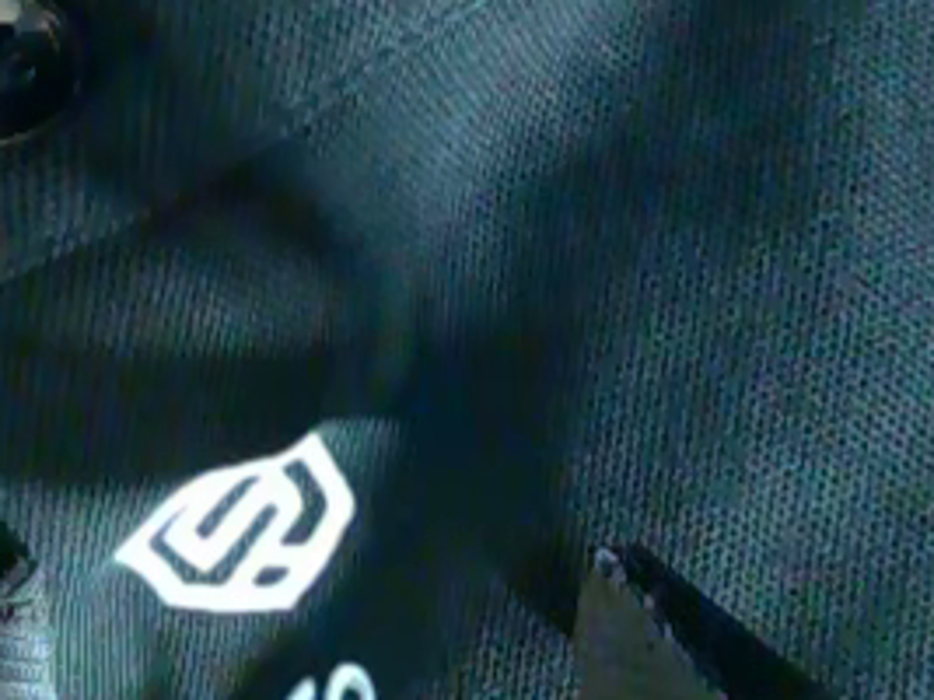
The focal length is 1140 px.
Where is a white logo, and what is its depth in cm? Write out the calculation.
Pixel: (232, 526)
Edges: (174, 607), (330, 451)
Span in pixels = sqrt((330 - 174)^2 + (607 - 451)^2) = 221 px
Physical span: about 1.9 cm
Depth = focal length * physical span / span in pixels = 1140 * 1.9 / 221 = 9.8 cm
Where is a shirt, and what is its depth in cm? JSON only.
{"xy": [589, 204], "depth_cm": 10.3}
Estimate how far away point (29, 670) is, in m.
0.092
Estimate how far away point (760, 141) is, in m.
0.103
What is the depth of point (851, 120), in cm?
10.3
